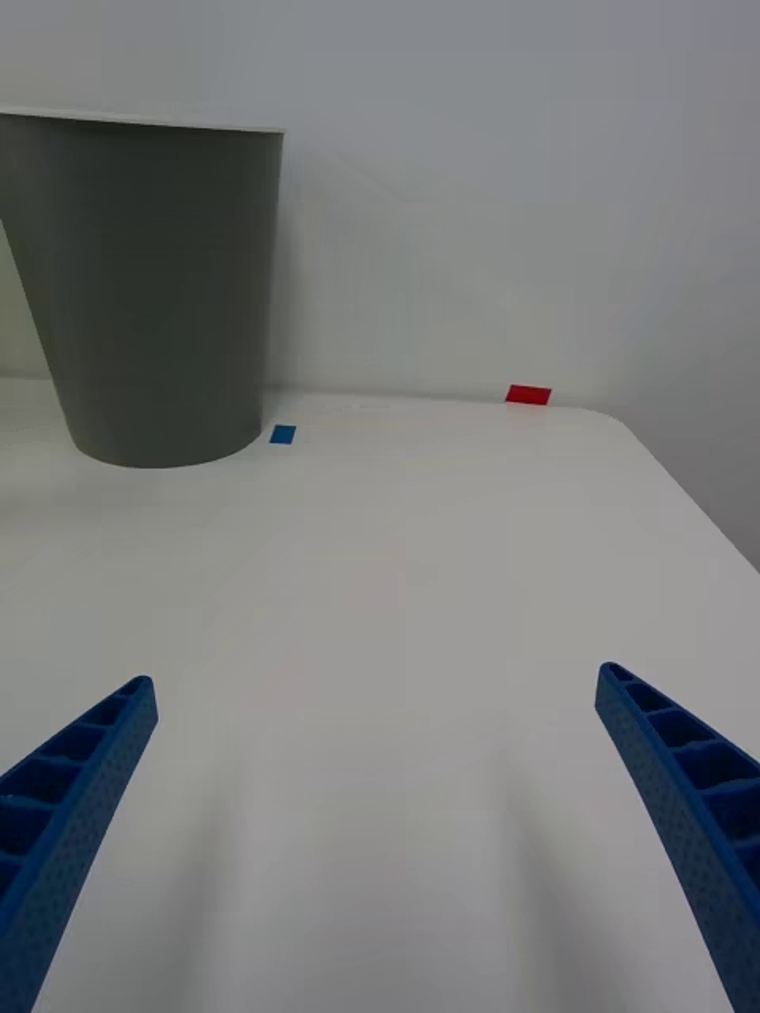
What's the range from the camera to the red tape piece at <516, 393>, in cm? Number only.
64.4
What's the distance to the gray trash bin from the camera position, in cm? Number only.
38.1
